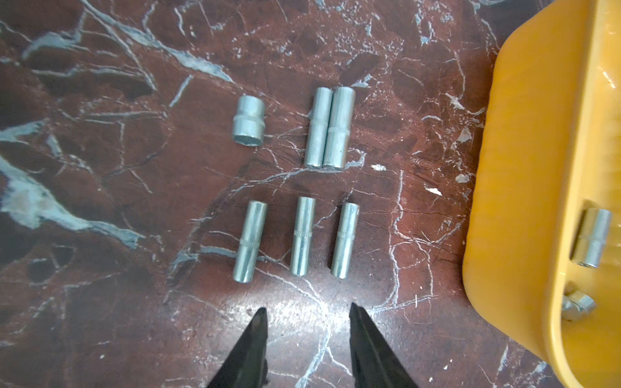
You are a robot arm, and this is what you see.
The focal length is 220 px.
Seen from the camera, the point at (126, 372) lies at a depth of 125 mm.
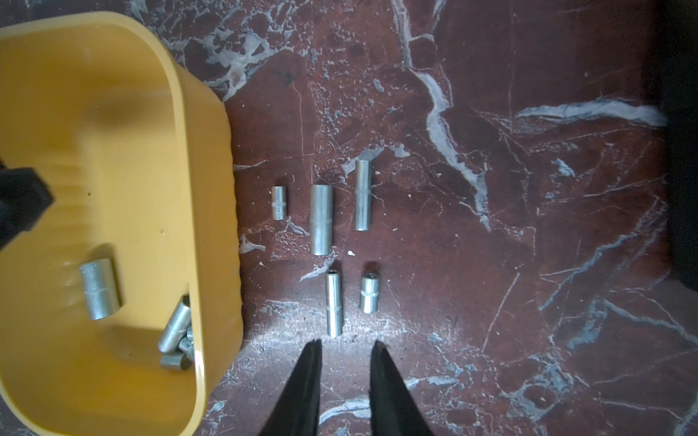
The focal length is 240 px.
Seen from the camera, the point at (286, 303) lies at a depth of 203 mm.
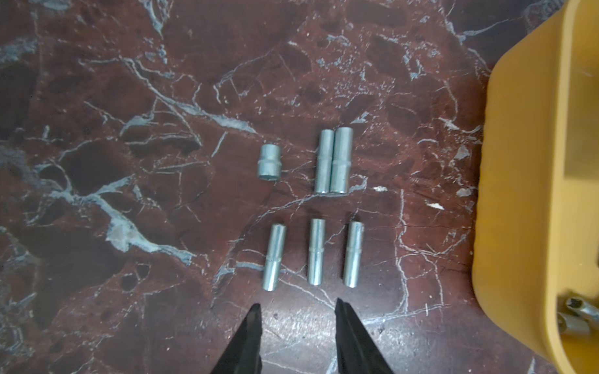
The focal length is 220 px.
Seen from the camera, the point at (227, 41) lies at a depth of 180 mm.
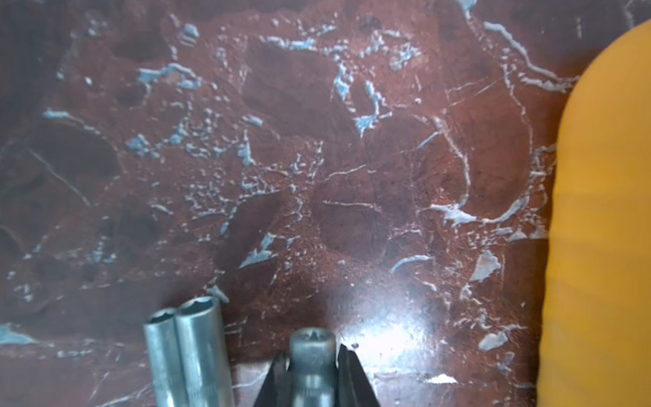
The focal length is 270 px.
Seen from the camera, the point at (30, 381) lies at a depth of 95 mm.
